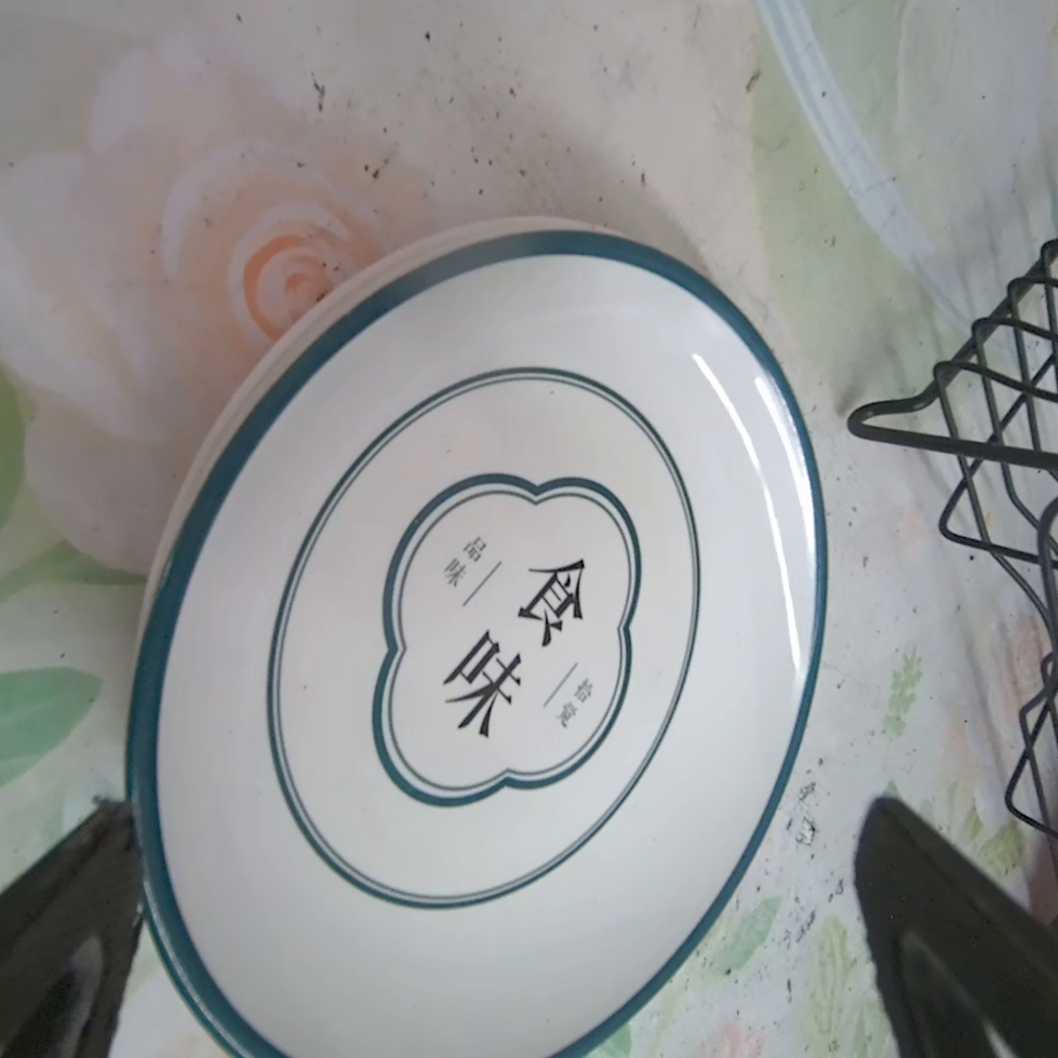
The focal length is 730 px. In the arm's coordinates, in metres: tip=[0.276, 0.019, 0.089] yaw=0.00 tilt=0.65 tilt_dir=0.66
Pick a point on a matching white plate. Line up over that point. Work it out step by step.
Matching white plate: at (479, 617)
Going straight down, the gripper lands at: (340, 682)
Gap right in the image ≈ 0.032 m
Gap up in the image ≈ 0.007 m
Image right, in the arm's axes = (cos(yaw), sin(yaw)) = (cos(0.00), sin(0.00)) = (1.000, 0.000)
Image up, in the arm's axes = (-sin(yaw), cos(yaw)) = (0.000, 1.000)
Move = gap right × image right + gap up × image up = 0.032 × (1.000, 0.000) + 0.007 × (0.000, 1.000) = (0.032, 0.007) m
Goal = tip + move = (0.276, 0.019) + (0.032, 0.007) = (0.308, 0.026) m
Length of the move = √(0.032² + 0.007²) = 0.033 m
Lined up before moving (within 0.02 m)? 0.033 ≥ 0.02, so no
